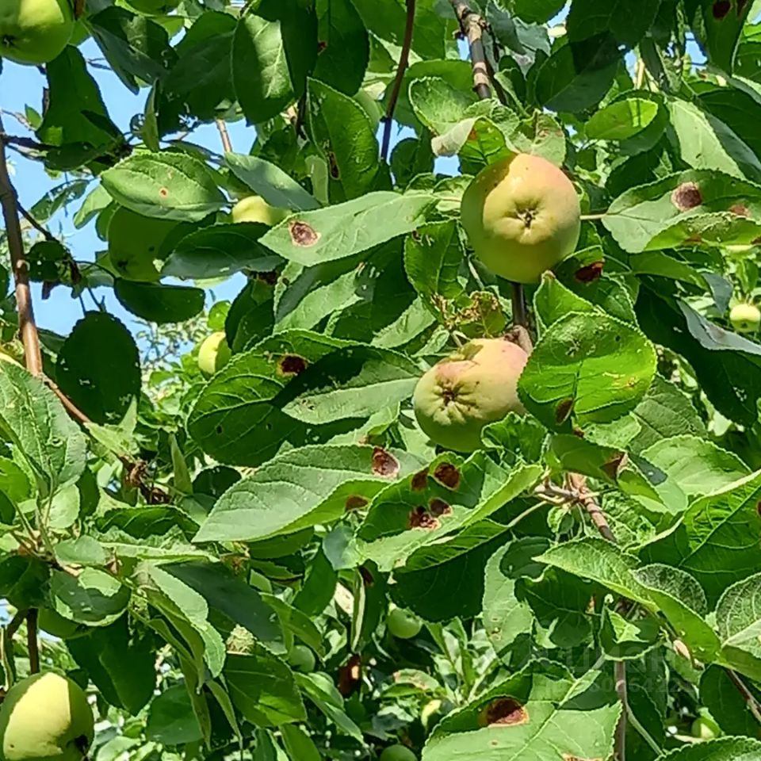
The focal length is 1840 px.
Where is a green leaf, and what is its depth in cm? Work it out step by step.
Location: (302, 491)
Opposite edges: (196, 537), (410, 456)
Size in pixels = √((410 - 196)² + (537 - 456)²) = 229 px
Physical size ≈ 8.3 cm
Depth = focal length × physical size / size in pixels = 1840 × 8.3 / 229 = 66.7 cm
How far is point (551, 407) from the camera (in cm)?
64.3
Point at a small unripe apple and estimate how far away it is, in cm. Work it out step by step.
Location: (521, 216)
Opposite edges: (516, 154), (527, 281)
Size in pixels = √((527 - 516)² + (281 - 154)²) = 127 px
Physical size ≈ 4.8 cm
Depth = focal length × physical size / size in pixels = 1840 × 4.8 / 127 = 69.5 cm
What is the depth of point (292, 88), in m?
0.897
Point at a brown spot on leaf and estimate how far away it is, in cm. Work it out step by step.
Location: (503, 713)
Opposite edges: (480, 715), (527, 712)
Size in pixels = √((527 - 480)² + (715 - 712)²) = 47 px
Physical size ≈ 1.6 cm
Depth = focal length × physical size / size in pixels = 1840 × 1.6 / 47 = 62.6 cm
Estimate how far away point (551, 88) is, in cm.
82.0
